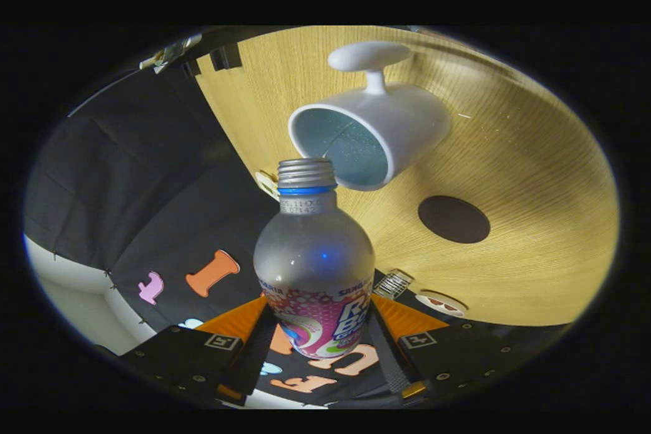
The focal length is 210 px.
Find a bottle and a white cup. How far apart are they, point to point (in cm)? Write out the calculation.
Bottle: at (313, 253), depth ≈ 8.6 cm
White cup: at (377, 124), depth ≈ 6.8 cm
Gap in the image plane ≈ 6.4 cm
Depth gap = 8.6 - 6.8 = 1.8 cm
Distance = √(gap in the image plane² + depth gap²) = √(6.4² + 1.8²) = 6.6 cm
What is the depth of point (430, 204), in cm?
17.6
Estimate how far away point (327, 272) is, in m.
0.085
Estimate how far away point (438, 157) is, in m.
0.127
